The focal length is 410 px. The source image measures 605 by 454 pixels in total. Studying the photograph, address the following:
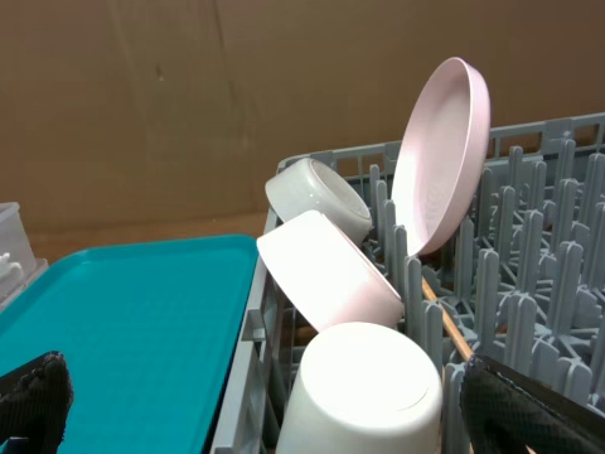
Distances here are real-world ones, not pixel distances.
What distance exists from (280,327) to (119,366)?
0.576ft

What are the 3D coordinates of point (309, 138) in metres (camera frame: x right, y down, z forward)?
(0.009, -0.129, 0.599)

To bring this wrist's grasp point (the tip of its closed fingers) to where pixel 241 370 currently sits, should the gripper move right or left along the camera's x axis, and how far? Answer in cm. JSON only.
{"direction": "left", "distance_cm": 2.3}

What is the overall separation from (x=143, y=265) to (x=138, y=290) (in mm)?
65

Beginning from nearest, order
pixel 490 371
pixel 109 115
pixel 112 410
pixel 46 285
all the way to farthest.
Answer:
pixel 490 371 → pixel 112 410 → pixel 46 285 → pixel 109 115

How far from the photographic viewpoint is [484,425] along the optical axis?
90 millimetres

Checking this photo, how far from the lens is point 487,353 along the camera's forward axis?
1.094 feet

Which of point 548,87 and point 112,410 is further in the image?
point 548,87

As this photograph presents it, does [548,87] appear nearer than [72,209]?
Yes

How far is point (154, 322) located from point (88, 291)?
0.14 meters

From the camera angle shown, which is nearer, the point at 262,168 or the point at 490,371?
the point at 490,371

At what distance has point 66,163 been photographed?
2.108 ft

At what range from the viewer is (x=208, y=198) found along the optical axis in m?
0.65

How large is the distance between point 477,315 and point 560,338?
5.9 centimetres

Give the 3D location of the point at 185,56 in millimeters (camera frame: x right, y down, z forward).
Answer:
(-164, -239, 557)

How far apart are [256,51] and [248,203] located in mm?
228

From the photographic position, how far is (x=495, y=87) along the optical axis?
557 mm

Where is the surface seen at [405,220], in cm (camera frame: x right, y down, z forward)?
(10.5, -0.7, 43.6)

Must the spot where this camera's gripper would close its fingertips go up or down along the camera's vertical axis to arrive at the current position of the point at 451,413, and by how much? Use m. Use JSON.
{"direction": "down", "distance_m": 0.061}

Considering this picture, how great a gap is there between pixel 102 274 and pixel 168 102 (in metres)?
0.27

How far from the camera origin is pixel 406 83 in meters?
0.56

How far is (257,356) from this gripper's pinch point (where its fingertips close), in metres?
0.15

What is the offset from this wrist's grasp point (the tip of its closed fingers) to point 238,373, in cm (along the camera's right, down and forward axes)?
(-2.4, 4.2, 11.5)

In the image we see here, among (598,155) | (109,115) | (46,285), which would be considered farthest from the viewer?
(109,115)

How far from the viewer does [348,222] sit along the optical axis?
382mm

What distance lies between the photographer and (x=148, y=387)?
1.115 ft

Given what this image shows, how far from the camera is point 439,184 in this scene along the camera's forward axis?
16.06 inches
